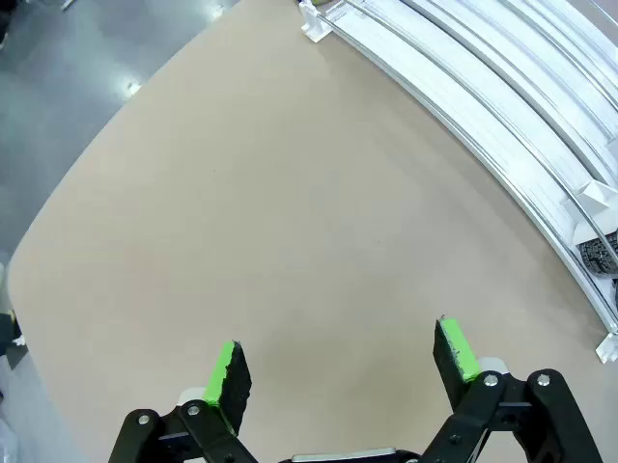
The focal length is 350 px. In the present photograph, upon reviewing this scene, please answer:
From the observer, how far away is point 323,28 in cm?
26.5

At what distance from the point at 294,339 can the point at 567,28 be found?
0.37 m

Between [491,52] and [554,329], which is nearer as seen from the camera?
[554,329]

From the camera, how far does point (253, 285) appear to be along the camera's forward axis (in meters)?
0.26

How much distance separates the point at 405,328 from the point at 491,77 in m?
0.20

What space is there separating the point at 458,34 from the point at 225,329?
30.8 cm

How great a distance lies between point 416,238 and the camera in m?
0.24

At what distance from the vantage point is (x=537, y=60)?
224 mm

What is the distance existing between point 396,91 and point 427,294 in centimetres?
15.6

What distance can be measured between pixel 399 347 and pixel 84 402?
322 millimetres

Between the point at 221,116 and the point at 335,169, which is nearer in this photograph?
the point at 335,169

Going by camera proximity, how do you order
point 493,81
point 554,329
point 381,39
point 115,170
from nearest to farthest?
point 554,329 < point 493,81 < point 381,39 < point 115,170

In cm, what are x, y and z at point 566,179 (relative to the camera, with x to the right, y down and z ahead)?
(19.5, -4.2, 21.1)

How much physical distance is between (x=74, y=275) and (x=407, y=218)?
321 mm

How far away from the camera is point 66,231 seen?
0.31 meters

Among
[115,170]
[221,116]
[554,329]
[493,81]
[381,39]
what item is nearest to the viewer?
[554,329]

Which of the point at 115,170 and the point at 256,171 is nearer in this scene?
the point at 256,171

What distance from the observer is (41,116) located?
5.280ft

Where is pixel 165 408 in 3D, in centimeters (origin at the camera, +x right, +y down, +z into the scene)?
(-12.6, 15.3, 26.6)

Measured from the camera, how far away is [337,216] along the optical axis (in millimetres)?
252

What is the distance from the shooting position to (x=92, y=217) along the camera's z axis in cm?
30.4

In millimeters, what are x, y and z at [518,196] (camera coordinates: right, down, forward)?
(149, -28, 217)

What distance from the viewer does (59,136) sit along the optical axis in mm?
1532
